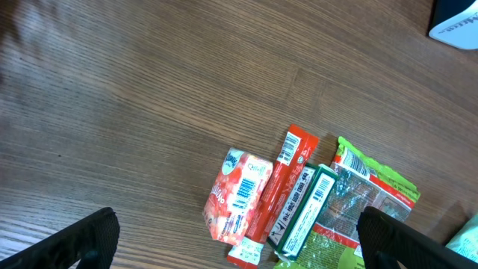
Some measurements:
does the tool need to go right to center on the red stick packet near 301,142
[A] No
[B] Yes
B
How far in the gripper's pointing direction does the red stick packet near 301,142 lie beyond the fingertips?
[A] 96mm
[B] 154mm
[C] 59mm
B
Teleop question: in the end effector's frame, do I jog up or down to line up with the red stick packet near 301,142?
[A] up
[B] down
B
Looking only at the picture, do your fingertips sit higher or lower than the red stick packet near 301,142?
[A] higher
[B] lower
B
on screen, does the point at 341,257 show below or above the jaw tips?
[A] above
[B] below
B
